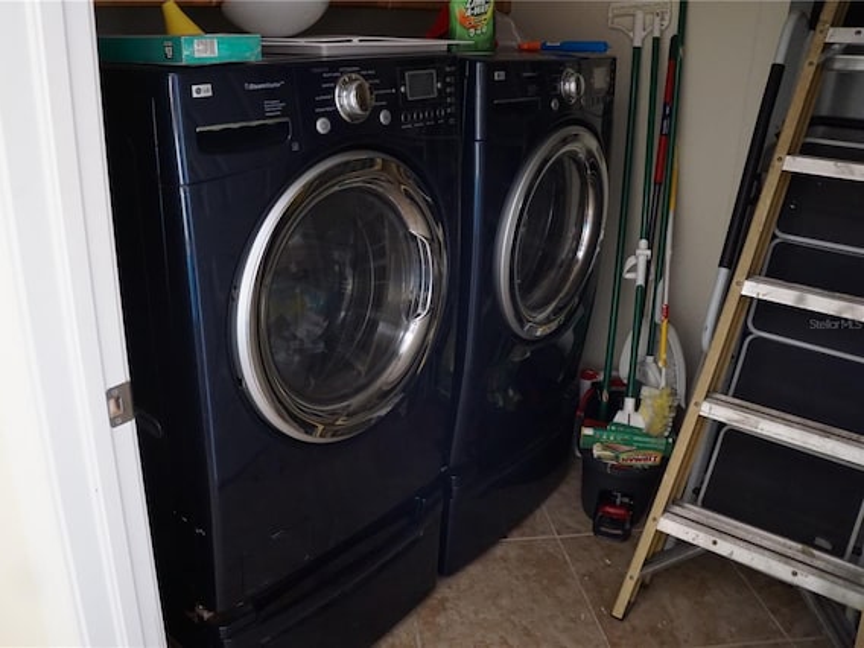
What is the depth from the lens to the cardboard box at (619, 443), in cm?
191.6
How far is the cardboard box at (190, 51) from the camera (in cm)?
106.2
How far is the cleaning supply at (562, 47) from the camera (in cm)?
186.2
